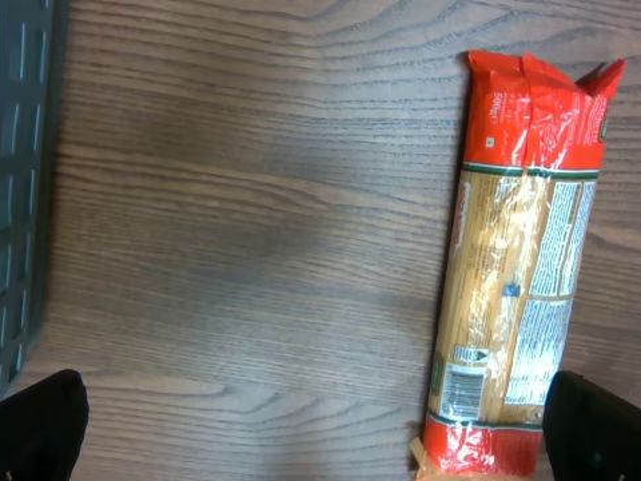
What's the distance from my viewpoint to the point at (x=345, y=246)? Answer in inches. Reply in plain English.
The point at (x=345, y=246) sits 11.8 inches from the camera.

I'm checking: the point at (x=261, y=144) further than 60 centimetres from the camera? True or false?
false

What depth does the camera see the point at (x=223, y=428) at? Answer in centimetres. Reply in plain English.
The estimated depth of the point at (x=223, y=428) from the camera is 33.4 centimetres.

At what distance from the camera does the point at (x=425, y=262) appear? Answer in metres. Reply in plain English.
The estimated depth of the point at (x=425, y=262) from the camera is 0.305 metres.

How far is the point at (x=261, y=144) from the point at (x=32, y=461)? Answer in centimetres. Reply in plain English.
The distance of the point at (x=261, y=144) from the point at (x=32, y=461) is about 22.6 centimetres.

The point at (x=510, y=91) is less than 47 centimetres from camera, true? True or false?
true

